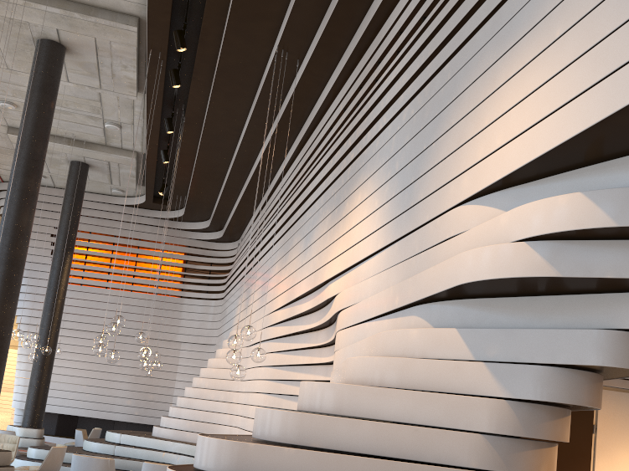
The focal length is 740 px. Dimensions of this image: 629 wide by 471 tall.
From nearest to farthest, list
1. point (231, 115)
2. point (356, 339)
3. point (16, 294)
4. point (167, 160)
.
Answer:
1. point (356, 339)
2. point (16, 294)
3. point (231, 115)
4. point (167, 160)

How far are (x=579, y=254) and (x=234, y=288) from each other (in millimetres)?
12163

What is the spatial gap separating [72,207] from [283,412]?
39.5ft

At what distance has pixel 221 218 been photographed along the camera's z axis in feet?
54.1

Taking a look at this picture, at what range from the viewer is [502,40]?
401 cm

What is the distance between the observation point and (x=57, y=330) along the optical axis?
47.3 ft

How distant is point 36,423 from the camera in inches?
548

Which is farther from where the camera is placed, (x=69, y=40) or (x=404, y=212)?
(x=69, y=40)

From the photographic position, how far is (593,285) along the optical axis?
3369 millimetres

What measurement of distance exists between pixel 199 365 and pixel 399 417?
45.2ft

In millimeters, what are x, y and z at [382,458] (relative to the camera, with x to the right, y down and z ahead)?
(356, 1169, 3794)

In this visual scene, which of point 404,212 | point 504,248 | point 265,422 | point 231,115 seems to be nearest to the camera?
point 504,248

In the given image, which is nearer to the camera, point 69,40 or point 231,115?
point 69,40

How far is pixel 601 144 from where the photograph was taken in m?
3.16

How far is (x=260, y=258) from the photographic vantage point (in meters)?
12.0

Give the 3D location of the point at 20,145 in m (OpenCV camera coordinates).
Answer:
(-3.75, -1.13, 9.67)

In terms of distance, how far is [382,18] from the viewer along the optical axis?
692 centimetres

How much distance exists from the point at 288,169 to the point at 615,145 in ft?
27.8

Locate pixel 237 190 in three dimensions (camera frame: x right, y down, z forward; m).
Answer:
(-1.46, -0.85, 14.17)

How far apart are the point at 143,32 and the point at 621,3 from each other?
780 centimetres

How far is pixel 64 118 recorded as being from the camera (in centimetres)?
1321

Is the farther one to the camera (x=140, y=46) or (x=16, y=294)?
(x=140, y=46)

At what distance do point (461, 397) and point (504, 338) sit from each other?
1.22ft
